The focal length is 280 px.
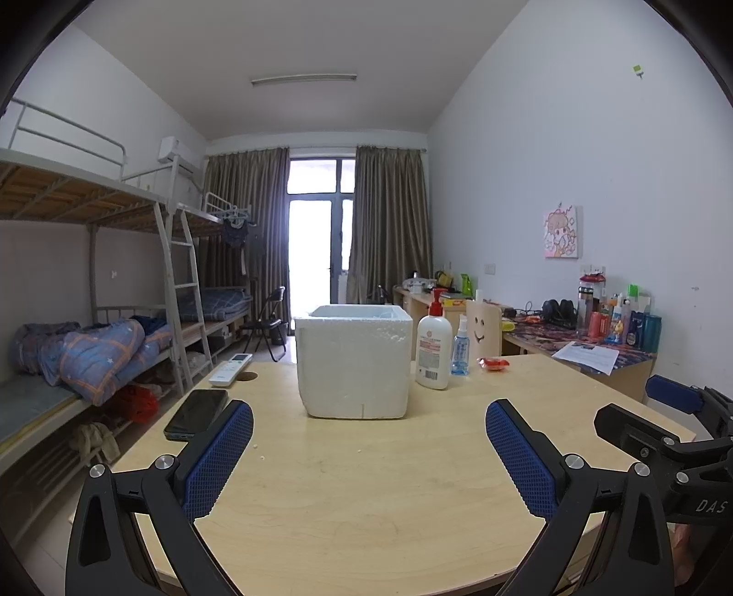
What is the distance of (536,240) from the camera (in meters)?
1.554

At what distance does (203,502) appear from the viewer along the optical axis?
62 millimetres

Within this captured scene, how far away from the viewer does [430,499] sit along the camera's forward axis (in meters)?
0.253

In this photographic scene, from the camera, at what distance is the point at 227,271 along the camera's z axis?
3.576 meters

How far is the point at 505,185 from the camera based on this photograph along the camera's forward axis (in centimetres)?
184.2

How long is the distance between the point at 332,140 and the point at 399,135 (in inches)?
39.14

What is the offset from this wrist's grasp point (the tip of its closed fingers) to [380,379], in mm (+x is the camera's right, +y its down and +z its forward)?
(17, 55, 285)

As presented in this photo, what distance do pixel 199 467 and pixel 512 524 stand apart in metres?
0.284

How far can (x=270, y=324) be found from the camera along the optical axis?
285.8 centimetres

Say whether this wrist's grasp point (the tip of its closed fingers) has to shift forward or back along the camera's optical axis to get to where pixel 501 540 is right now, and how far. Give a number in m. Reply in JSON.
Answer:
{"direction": "forward", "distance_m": 0.050}

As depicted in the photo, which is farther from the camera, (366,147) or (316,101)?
(366,147)

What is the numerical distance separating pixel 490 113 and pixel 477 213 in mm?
997

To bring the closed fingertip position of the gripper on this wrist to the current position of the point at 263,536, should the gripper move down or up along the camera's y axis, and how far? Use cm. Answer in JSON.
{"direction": "down", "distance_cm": 16.7}

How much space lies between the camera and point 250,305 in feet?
11.768

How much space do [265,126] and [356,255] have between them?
237.6 cm

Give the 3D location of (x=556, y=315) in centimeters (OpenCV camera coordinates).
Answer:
(93.3, -2.1, 117.7)

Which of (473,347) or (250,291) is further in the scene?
(250,291)

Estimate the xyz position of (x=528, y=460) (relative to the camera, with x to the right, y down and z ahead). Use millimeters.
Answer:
(52, 46, 73)

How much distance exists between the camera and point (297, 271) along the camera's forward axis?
3875 millimetres

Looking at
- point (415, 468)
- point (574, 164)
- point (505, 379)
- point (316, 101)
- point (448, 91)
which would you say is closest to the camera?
point (415, 468)

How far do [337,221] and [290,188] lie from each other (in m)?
0.868

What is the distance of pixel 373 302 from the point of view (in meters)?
3.631

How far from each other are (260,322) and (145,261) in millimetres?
1571

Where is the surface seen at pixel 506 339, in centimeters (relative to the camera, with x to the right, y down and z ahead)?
(56.2, 8.0, 105.4)

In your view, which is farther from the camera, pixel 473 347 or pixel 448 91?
pixel 448 91

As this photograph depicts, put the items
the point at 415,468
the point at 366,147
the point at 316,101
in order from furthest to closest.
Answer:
the point at 366,147, the point at 316,101, the point at 415,468

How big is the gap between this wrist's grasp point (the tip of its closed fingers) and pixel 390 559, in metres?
0.178
